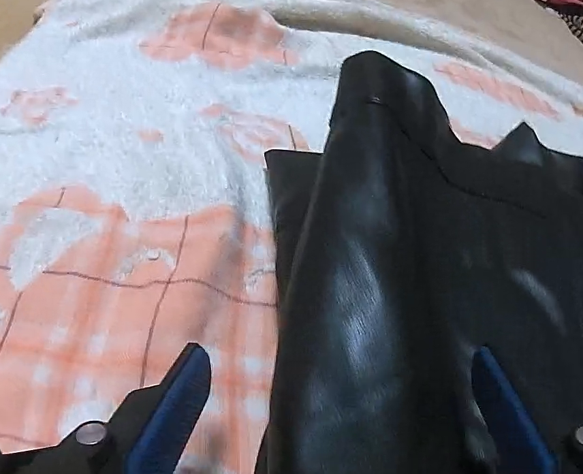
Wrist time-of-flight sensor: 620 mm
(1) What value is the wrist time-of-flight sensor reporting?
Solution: The wrist time-of-flight sensor reads 620 mm.
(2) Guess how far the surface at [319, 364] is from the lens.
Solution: 0.122 meters
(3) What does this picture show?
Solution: A shiny black item, made of something like leather or plastic, lies folded on a white and pinkish-orange patterned cloth, with gripper fingers at the bottom of the view.
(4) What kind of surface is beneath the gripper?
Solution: A soft, patterned cloth or blanket
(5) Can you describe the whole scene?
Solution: A smooth, dark, sheet-like item with a raised fold fills much of the right side of the view. Under it is a pale fabric with pinkish-orange patches and thin dark lines. The dark tips of a gripper reach in from the bottom edge.
